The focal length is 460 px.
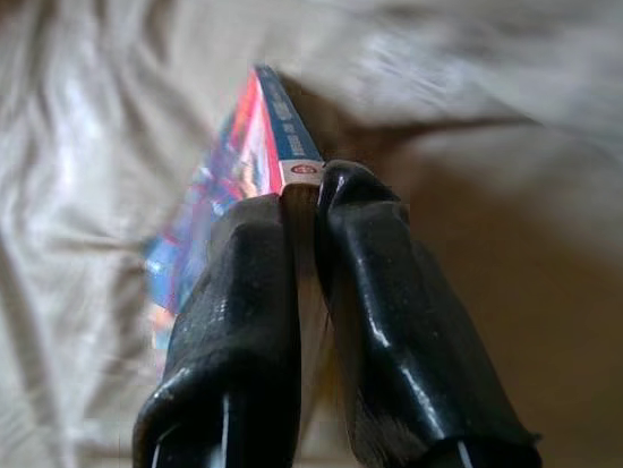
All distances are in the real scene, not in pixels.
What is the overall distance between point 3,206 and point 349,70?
1.649 ft

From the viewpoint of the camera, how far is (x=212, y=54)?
12.56 inches

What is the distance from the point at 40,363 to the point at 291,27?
1.206 feet

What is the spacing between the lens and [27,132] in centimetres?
52.7

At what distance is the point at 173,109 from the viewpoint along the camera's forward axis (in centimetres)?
34.4

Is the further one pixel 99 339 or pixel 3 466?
pixel 3 466

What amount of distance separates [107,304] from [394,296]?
0.332m

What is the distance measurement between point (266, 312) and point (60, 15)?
613 millimetres

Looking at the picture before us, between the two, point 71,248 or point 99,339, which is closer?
point 99,339

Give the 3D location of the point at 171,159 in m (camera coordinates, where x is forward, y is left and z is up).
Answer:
(0.333, 0.105, 0.056)

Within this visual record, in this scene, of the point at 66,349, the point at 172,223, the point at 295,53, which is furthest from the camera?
the point at 66,349

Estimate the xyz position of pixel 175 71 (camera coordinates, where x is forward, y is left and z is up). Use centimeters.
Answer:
(35.2, 10.9, 12.9)

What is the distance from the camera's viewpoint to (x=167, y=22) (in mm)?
367

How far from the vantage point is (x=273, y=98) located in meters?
0.183

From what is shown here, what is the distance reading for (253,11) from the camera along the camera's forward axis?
0.285 metres

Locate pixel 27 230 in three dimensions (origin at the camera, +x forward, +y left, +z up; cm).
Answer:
(47.8, 30.7, 0.4)

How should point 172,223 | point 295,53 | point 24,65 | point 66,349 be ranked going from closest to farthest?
point 295,53, point 172,223, point 66,349, point 24,65

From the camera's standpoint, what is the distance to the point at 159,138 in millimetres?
349

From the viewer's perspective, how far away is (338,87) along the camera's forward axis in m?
0.223

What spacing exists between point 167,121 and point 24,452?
315 millimetres

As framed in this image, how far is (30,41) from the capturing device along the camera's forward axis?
0.586 metres

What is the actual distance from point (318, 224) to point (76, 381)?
0.348m

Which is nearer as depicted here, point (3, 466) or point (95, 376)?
point (95, 376)
